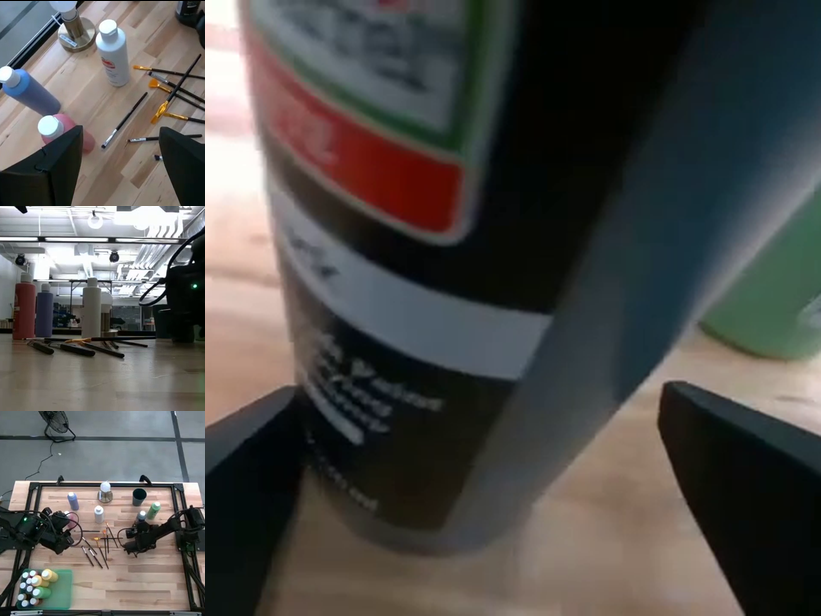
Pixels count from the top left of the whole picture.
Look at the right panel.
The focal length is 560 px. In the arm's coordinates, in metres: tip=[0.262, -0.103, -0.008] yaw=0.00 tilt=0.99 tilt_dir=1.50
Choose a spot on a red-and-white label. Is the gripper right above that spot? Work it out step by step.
Red-and-white label: at (380, 171)
Where the gripper would land: (482, 434)
Error right in the picture ≈ -0.023 m
Error up in the picture ≈ -0.014 m, ignoring height (the point only appears above the landing spot because of the viewpoint)
Picture right, in the arm's axes = (cos(yaw), sin(yaw)) = (cos(0.00), sin(0.00)) = (1.000, 0.000)
Picture up, in the arm's axes = (-sin(yaw), cos(yaw)) = (0.000, 1.000)
Move = error right * picture right + error up * picture up = -0.023 * (1.000, 0.000) + (-0.014) * (0.000, 1.000) = (-0.023, -0.014) m
Goal = tip + move = (0.262, -0.103) + (-0.023, -0.014) = (0.239, -0.117) m
Distance to move = sqrt((-0.023)^2 + (-0.014)^2) = 0.027 m
Lined up (within 0.02 m)? 0.027 >= 0.02, so no
